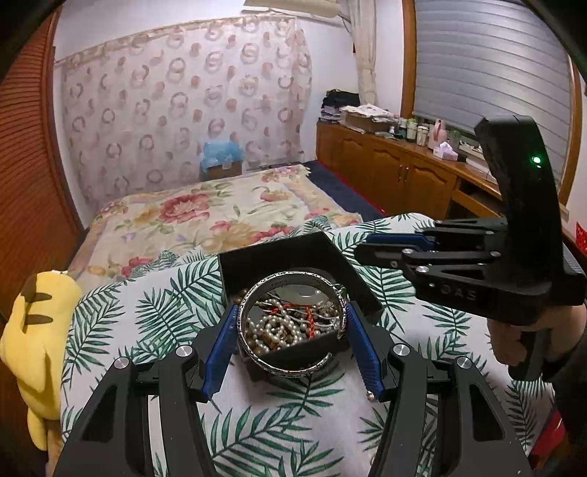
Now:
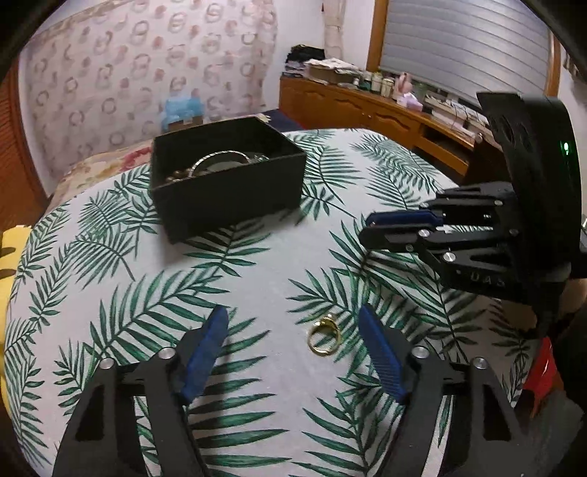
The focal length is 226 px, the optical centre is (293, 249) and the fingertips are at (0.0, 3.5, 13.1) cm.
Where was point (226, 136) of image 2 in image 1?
[289, 250]
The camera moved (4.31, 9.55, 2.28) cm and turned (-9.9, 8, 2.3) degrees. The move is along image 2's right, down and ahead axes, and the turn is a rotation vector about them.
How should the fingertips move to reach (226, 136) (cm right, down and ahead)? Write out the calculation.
Match in image 1: (289, 250)
Lens distortion: too large to triangulate
Depth by eye ~ 23.9 cm
Right of the camera ~ -8.0 cm
Down from the camera ~ -13.6 cm
Offset = (right, down, depth) - fingertips = (-8.0, -13.6, 23.9) - (0.0, 3.5, 13.1) = (-8.0, -17.1, 10.8) cm
Is that point where the fingertips would close? no
